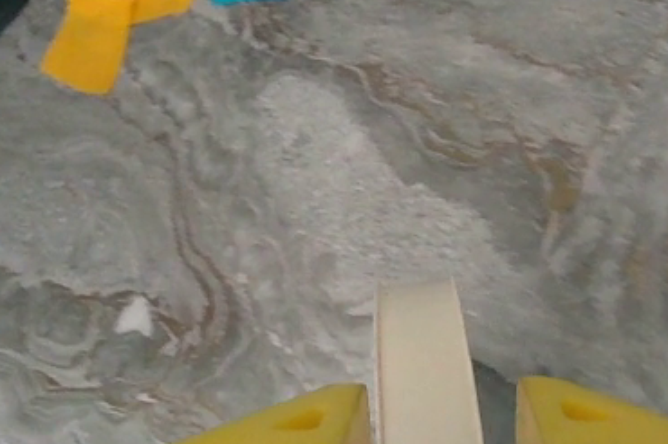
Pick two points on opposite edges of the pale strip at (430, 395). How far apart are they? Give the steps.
True size ≈ 2.2 cm
Edge pixels: (378, 398), (476, 394)
Size in the image = √((476 − 378)² + (398 − 394)²) = 98 px
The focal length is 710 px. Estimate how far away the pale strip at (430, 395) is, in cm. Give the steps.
Depth = focal length × true size / size in the image = 710 × 2.2 / 98 = 15.9 cm
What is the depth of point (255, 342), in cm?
28.8
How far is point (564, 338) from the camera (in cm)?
24.1
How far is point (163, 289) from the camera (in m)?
0.317
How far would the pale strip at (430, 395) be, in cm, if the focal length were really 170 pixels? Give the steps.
Depth = focal length × true size / size in the image = 170 × 2.2 / 98 = 3.8 cm
